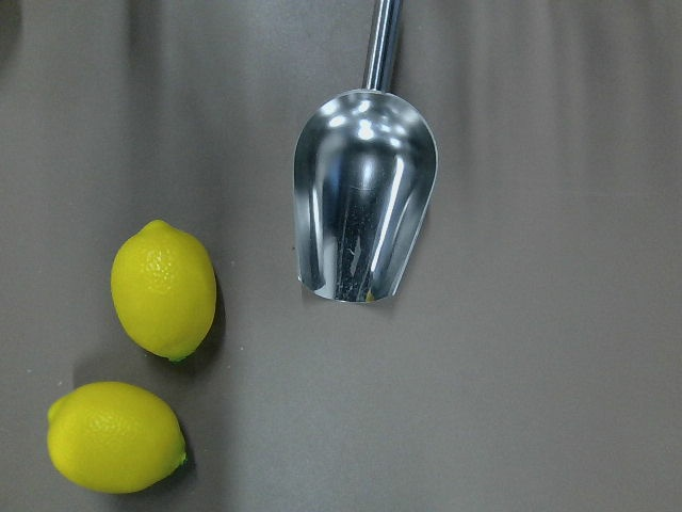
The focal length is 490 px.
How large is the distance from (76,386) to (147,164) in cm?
17.4

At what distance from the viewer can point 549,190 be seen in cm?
37.9

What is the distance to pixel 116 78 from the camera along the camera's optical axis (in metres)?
0.366

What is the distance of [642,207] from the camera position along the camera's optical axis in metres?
0.382

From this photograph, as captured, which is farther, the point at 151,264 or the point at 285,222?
the point at 285,222

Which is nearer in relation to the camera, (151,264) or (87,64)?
(151,264)

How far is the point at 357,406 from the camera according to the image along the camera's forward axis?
1.233 ft

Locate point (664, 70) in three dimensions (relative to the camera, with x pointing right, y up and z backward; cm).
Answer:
(25.0, 14.2, -38.1)

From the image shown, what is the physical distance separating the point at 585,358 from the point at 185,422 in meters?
0.310

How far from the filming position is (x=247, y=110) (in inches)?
14.55

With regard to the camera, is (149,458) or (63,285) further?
(63,285)

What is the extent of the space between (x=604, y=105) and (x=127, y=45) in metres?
0.365

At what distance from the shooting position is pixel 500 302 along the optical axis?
379mm

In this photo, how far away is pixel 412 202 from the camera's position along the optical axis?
0.345 m

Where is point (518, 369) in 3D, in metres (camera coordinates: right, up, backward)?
(0.136, -0.089, -0.381)

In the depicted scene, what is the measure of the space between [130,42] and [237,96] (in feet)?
0.289

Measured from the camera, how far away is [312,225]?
351 mm

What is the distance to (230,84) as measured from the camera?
0.369 meters

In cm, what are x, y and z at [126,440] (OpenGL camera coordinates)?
(-13.8, -11.8, -31.4)

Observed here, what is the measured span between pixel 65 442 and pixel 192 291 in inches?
4.85

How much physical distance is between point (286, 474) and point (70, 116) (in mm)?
312
